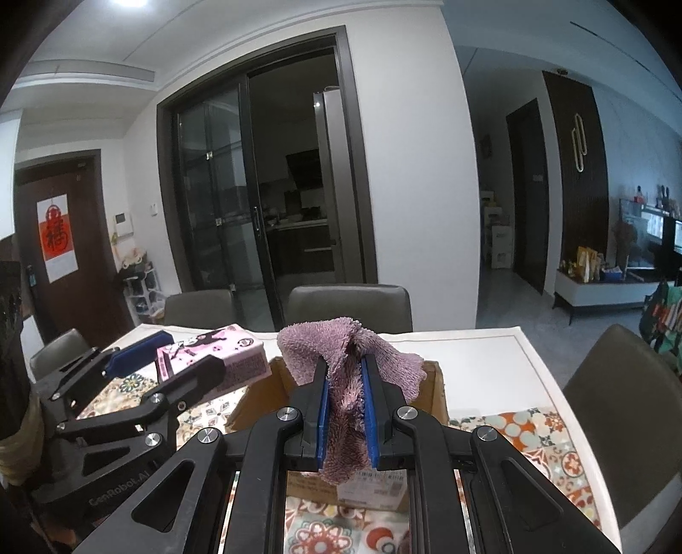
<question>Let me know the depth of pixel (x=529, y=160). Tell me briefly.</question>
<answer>Pixel (x=529, y=160) is at a depth of 82.5 inches.</answer>
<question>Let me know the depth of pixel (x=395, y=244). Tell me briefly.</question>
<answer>Pixel (x=395, y=244) is at a depth of 54.3 inches.</answer>
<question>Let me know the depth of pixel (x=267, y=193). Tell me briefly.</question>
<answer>Pixel (x=267, y=193) is at a depth of 141.2 inches.</answer>
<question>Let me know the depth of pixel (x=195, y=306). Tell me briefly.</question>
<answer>Pixel (x=195, y=306) is at a depth of 33.6 inches.</answer>
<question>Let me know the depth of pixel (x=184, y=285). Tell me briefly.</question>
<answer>Pixel (x=184, y=285) is at a depth of 72.1 inches.</answer>
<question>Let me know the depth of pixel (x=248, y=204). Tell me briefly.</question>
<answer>Pixel (x=248, y=204) is at a depth of 61.1 inches.</answer>
